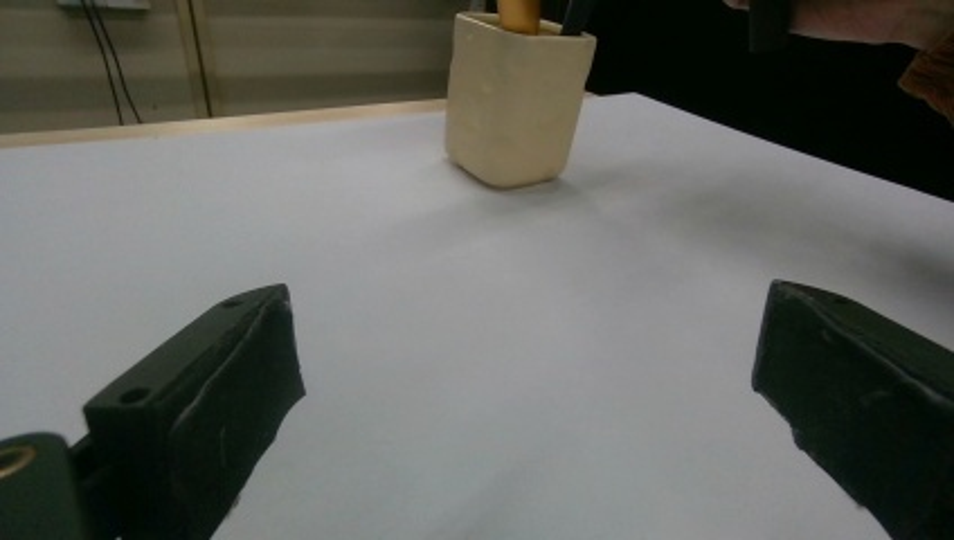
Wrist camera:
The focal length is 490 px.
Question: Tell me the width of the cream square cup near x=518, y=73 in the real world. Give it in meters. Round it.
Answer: Something like 0.10 m.

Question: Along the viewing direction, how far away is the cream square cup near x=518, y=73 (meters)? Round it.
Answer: Close to 0.31 m.

